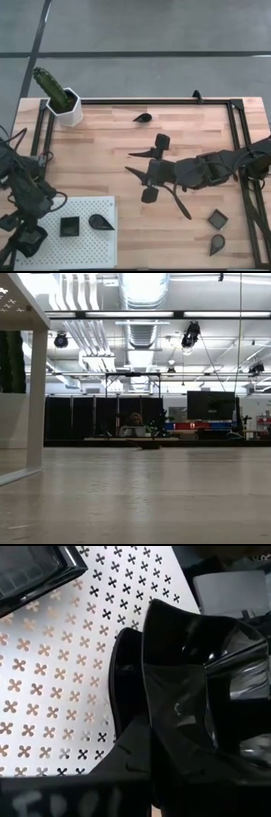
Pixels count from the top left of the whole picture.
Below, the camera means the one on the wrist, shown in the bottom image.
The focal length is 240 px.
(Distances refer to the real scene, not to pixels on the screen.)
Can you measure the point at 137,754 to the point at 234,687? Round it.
approx. 10 centimetres
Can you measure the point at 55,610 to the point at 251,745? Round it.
approx. 14 centimetres
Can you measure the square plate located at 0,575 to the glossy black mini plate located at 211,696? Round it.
approx. 13 centimetres
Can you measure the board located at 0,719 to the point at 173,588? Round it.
approx. 15 centimetres
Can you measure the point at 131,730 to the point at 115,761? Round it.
approx. 2 centimetres
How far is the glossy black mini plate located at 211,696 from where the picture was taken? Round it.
approx. 16 centimetres
